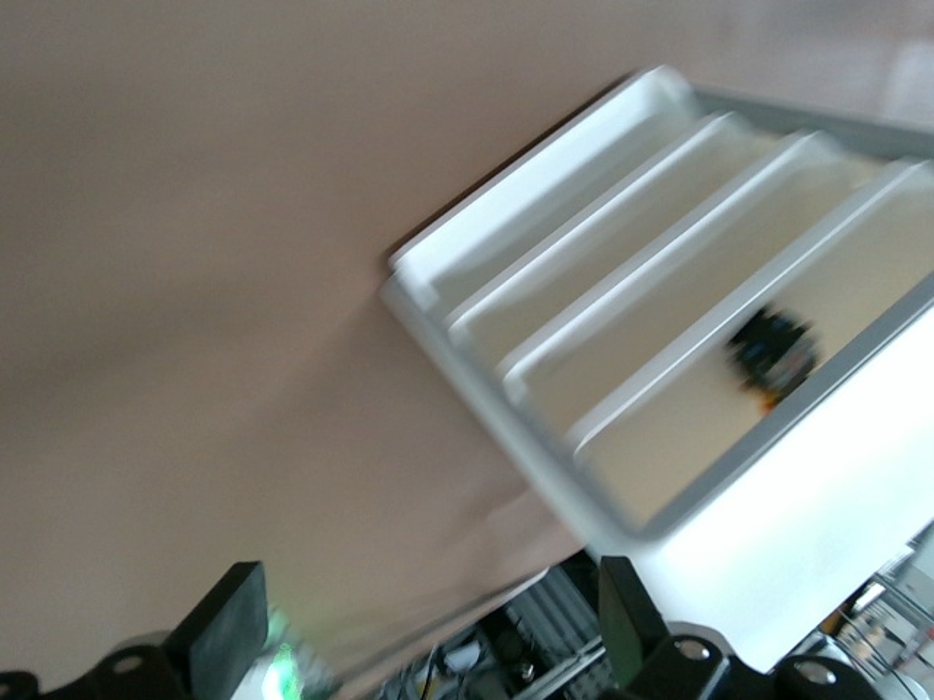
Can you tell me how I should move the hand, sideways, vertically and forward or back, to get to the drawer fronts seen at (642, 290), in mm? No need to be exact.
right by 114, then up by 86, then forward by 188
